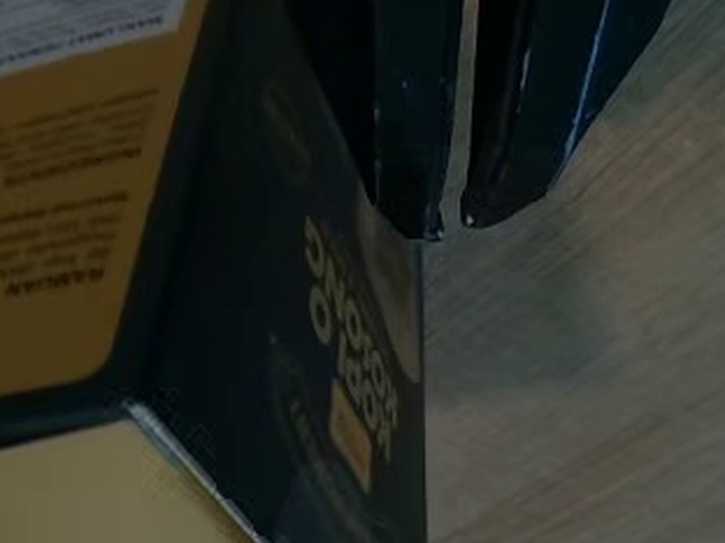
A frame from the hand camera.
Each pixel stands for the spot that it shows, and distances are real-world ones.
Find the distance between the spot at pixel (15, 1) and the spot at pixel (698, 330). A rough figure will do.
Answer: 23 centimeters
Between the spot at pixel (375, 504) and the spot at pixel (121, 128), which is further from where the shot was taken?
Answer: the spot at pixel (375, 504)
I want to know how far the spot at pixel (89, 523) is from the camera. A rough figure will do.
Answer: 10 centimeters
